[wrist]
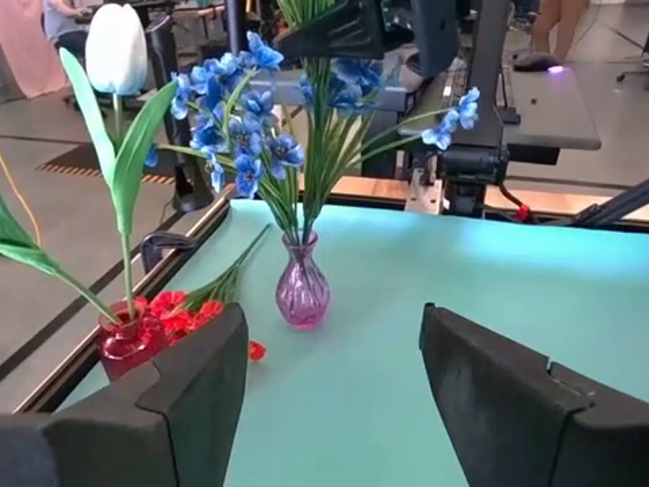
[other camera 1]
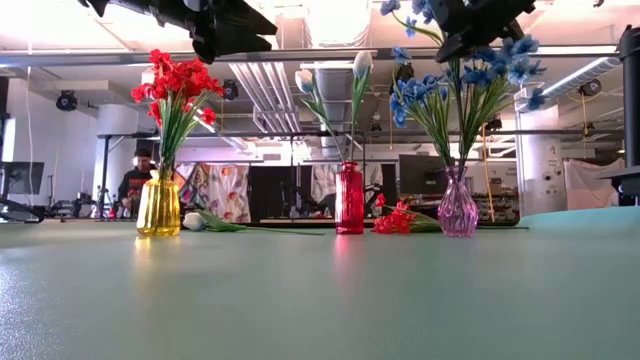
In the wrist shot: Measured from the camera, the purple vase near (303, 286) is 18 inches away.
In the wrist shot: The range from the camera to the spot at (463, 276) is 22 inches.
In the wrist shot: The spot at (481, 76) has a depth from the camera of 22 inches.
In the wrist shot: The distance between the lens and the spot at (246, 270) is 23 inches.
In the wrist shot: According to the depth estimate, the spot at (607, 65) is 187 inches from the camera.
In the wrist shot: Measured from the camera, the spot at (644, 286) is 21 inches away.
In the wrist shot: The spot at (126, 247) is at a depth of 12 inches.
